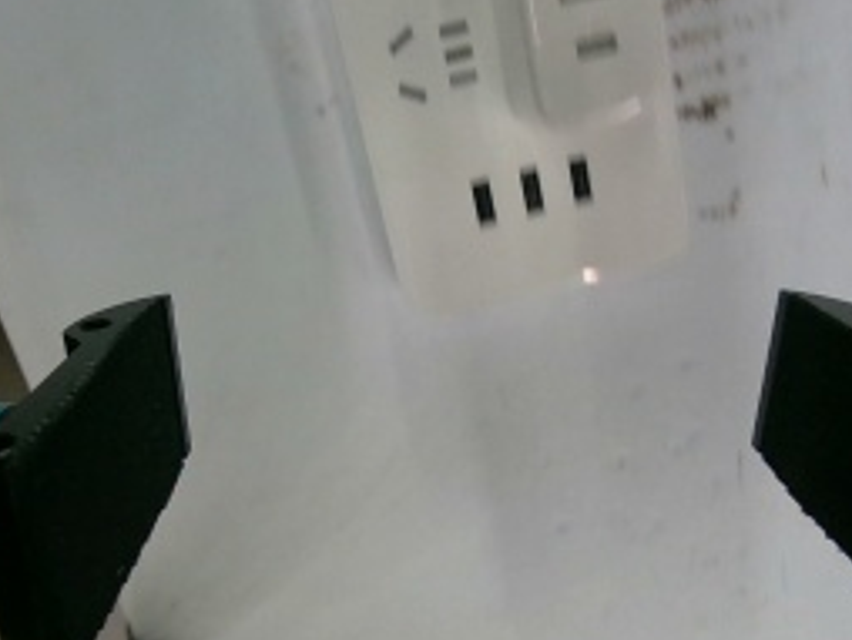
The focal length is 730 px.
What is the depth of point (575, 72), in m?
0.198
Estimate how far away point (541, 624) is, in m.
0.284
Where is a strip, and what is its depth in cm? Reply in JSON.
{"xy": [511, 135], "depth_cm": 20.2}
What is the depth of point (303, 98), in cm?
22.5
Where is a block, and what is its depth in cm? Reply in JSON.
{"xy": [588, 18], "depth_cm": 19.4}
